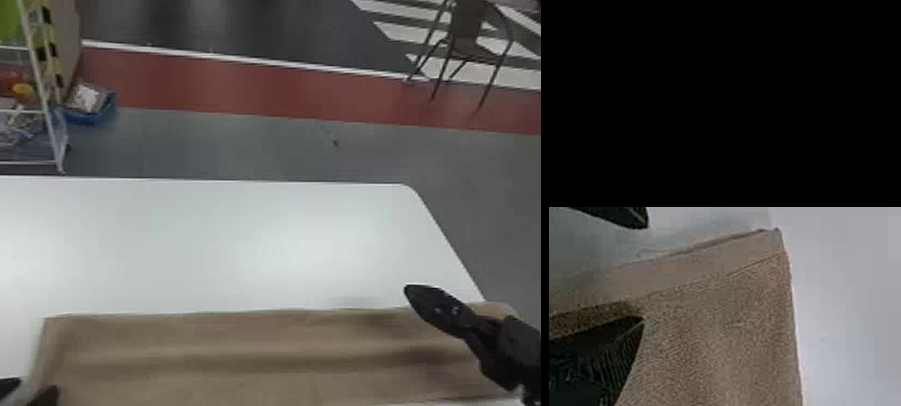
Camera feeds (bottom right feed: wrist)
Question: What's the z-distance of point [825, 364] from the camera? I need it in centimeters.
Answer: 30.2

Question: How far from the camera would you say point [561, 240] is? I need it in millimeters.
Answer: 182

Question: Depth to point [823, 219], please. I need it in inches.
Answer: 10.7

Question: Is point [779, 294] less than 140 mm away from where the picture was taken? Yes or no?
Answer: No.

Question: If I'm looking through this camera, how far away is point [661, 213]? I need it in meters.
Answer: 0.202

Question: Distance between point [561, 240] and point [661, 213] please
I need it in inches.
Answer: 2.0

